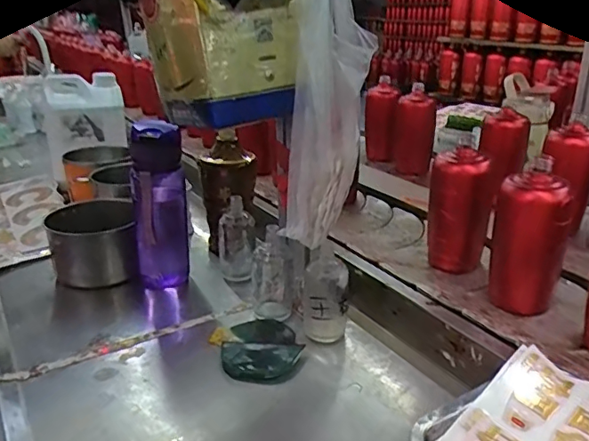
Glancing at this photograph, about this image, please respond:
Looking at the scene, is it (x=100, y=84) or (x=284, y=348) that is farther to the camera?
(x=100, y=84)

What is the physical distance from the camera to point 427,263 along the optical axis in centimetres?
75.4

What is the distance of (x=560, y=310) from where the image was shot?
2.066 feet

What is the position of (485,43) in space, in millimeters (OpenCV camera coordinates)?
(625, -580, 1697)

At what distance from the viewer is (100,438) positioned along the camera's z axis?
19.10 inches

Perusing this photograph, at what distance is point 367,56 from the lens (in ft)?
1.714

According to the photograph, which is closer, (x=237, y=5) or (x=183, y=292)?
(x=237, y=5)

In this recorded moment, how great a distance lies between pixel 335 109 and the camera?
1.780 feet

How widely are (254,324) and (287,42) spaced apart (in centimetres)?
33.2

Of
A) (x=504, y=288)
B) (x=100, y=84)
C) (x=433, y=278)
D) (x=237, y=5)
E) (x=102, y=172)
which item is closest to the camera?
(x=237, y=5)

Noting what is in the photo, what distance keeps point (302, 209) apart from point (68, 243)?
13.31 inches

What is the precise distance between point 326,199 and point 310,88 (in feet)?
0.382

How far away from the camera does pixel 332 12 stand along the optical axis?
1.732ft

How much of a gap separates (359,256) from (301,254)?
0.113 m

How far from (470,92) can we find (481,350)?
1.394 m

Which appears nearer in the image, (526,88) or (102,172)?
(102,172)

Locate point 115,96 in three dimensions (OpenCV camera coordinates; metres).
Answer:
(-0.352, -0.244, 1.041)

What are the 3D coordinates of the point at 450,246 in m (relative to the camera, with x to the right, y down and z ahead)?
(0.216, 0.036, 0.713)

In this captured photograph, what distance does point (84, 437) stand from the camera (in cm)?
48.5

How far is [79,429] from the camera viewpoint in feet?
1.626

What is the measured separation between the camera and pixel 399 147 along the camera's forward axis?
1.112m

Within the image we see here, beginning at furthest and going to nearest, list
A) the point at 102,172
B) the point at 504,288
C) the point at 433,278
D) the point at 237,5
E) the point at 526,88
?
1. the point at 526,88
2. the point at 102,172
3. the point at 433,278
4. the point at 504,288
5. the point at 237,5

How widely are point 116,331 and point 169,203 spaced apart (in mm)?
184
